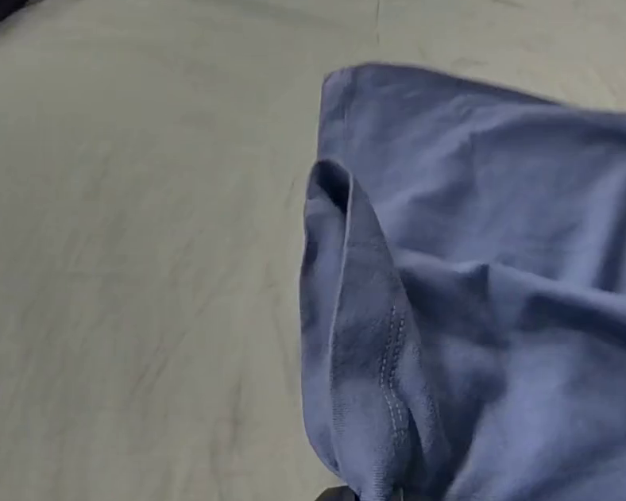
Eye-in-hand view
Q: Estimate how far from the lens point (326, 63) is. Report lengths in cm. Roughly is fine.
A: 35
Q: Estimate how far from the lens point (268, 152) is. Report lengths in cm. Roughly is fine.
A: 28
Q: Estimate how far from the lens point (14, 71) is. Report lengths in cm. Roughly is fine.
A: 40
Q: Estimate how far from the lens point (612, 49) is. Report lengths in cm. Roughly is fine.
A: 41
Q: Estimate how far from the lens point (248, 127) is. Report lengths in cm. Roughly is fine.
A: 30
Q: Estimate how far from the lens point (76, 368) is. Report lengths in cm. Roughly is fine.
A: 19
